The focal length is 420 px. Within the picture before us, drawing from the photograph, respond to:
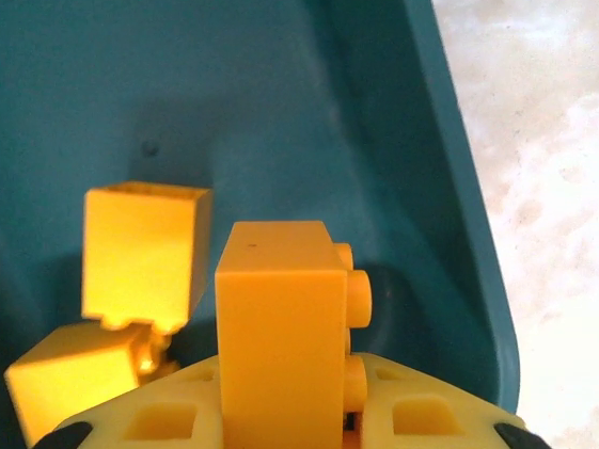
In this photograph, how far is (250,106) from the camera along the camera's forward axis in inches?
5.80

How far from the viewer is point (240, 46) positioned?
144 mm

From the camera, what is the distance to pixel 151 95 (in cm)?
14.5

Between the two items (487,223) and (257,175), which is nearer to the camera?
(487,223)

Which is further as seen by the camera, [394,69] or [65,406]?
[65,406]

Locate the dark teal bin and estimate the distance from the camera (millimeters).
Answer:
(269,76), 146 millimeters

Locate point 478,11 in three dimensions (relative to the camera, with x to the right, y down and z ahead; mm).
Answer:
(64, -76, 149)

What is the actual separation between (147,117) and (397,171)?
0.09 meters

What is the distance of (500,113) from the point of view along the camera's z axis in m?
0.16

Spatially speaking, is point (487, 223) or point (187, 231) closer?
point (487, 223)

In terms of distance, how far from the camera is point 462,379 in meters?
0.11

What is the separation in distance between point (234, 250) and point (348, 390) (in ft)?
0.10

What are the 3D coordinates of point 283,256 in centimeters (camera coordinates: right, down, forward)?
(-0.2, 0.5, 6.4)

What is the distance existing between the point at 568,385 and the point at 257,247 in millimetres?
171

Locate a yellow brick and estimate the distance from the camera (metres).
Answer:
[276, 322], 0.058 metres

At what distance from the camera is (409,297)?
0.482 feet

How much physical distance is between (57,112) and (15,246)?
5.2 centimetres

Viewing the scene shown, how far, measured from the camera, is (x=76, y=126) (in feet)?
0.48

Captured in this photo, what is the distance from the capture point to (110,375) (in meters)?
0.13
